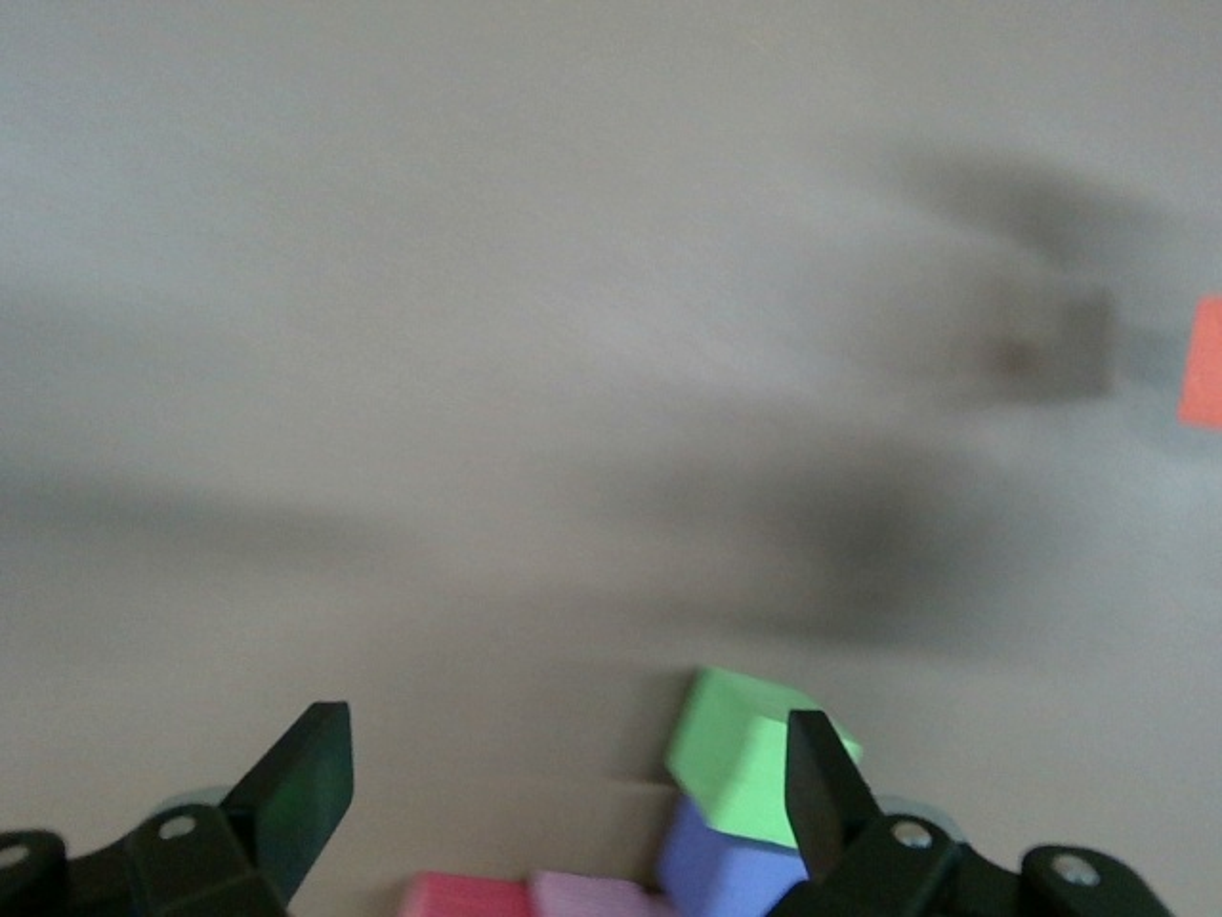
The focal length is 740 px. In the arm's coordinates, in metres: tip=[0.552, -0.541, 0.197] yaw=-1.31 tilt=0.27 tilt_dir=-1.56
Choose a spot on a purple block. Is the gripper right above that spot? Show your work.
Purple block: pixel (715, 874)
Spot straight below the gripper: (487, 535)
Gap right in the picture ≈ 0.100 m
Gap up in the picture ≈ -0.171 m
Picture right, in the arm's axes = (cos(yaw), sin(yaw)) = (cos(-1.31), sin(-1.31)) = (0.258, -0.966)
Picture up, in the arm's axes = (-sin(yaw), cos(yaw)) = (0.966, 0.258)
Move = gap right × picture right + gap up × picture up = 0.100 × (0.258, -0.966) + (-0.171) × (0.966, 0.258) = (-0.139, -0.141) m
New position = tip + move = (0.552, -0.541) + (-0.139, -0.141) = (0.413, -0.682) m
Length of the move = √((-0.139)² + (-0.141)²) = 0.198 m
Lined up (within 0.02 m)? 0.198 ≥ 0.02, so no
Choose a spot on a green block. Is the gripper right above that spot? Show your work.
Green block: pixel (728, 746)
Spot straight below the gripper: (487, 535)
Gap right in the picture ≈ 0.108 m
Gap up in the picture ≈ -0.103 m
Picture right, in the arm's axes = (cos(yaw), sin(yaw)) = (cos(-1.31), sin(-1.31)) = (0.258, -0.966)
Picture up, in the arm's axes = (-sin(yaw), cos(yaw)) = (0.966, 0.258)
Move = gap right × picture right + gap up × picture up = 0.108 × (0.258, -0.966) + (-0.103) × (0.966, 0.258) = (-0.072, -0.131) m
New position = tip + move = (0.552, -0.541) + (-0.072, -0.131) = (0.480, -0.672) m
Length of the move = √((-0.072)² + (-0.131)²) = 0.149 m
Lined up (within 0.02 m)? 0.149 ≥ 0.02, so no
